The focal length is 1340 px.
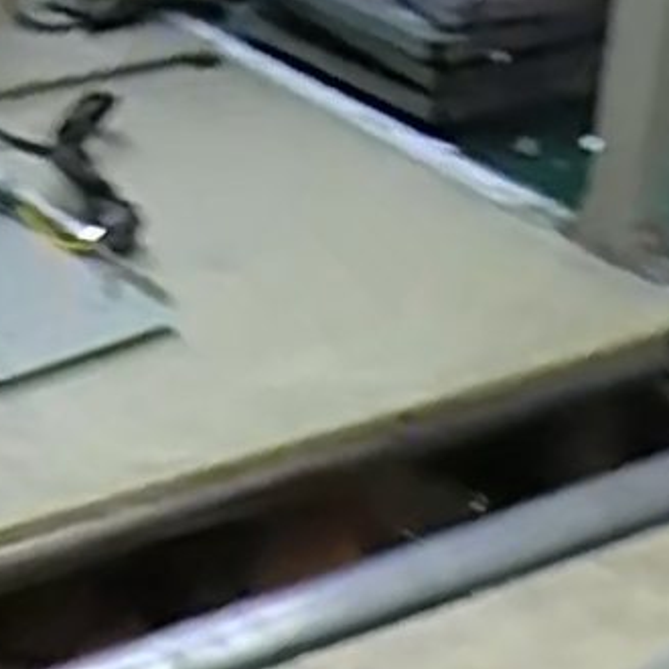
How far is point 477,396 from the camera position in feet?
3.017

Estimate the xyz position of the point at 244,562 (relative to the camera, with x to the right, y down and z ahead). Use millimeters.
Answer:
(-60, 153, 896)

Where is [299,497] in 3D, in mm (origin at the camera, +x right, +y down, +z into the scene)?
(-23, 107, 881)

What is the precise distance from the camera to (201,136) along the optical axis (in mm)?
1153

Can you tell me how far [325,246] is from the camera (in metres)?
1.043

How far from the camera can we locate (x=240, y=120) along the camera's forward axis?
117.5 centimetres

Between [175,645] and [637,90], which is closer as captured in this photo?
[175,645]

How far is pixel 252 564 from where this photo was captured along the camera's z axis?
90.4cm

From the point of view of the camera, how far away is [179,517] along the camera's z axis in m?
0.822

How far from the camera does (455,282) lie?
1.014m

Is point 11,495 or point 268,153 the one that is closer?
point 11,495

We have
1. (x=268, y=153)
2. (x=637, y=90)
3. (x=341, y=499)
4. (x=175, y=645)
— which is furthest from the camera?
(x=268, y=153)

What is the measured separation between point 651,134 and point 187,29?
0.697 m

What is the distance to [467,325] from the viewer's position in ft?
3.201

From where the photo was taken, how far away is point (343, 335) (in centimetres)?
95.9

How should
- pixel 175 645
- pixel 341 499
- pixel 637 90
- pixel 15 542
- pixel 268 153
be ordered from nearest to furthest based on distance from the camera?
1. pixel 175 645
2. pixel 15 542
3. pixel 341 499
4. pixel 637 90
5. pixel 268 153

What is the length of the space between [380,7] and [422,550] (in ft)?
2.344

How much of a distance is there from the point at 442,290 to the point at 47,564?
376 millimetres

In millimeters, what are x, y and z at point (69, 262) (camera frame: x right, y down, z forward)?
(-196, -54, 994)

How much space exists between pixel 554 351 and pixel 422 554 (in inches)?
10.00

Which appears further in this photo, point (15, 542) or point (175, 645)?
point (15, 542)

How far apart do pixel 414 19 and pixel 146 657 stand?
30.30 inches

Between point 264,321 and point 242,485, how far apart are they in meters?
0.161
